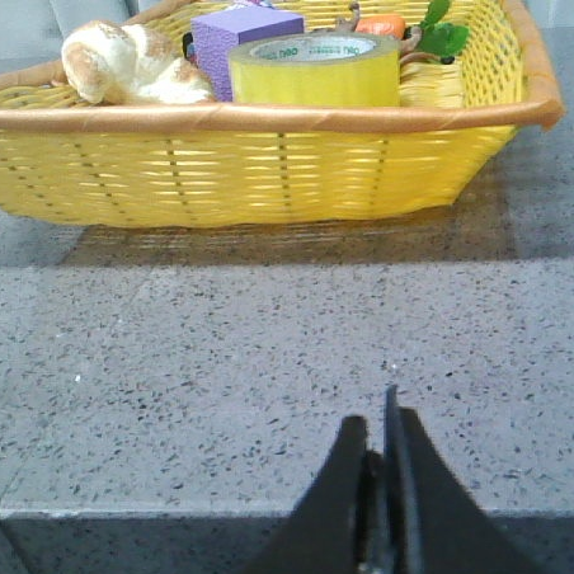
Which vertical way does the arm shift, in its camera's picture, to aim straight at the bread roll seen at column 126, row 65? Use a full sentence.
From the wrist cam's viewpoint, getting the tool on the bread roll seen at column 126, row 65 means going up.

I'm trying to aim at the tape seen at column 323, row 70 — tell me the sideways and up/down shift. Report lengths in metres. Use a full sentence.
The in-plane displacement between the gripper axis and the tape seen at column 323, row 70 amounts to 0.032 m to the left and 0.063 m up.

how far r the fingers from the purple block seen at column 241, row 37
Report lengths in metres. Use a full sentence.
The gap between the jaw tips and the purple block seen at column 241, row 37 is about 0.383 m.

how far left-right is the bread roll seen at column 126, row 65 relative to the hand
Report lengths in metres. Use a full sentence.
The TCP must translate sideways to align with the bread roll seen at column 126, row 65, by 0.157 m to the left.

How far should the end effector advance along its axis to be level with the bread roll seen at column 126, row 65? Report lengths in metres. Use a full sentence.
The bread roll seen at column 126, row 65 lies ahead of the gripper tips, along the gripper axis, by 0.318 m.

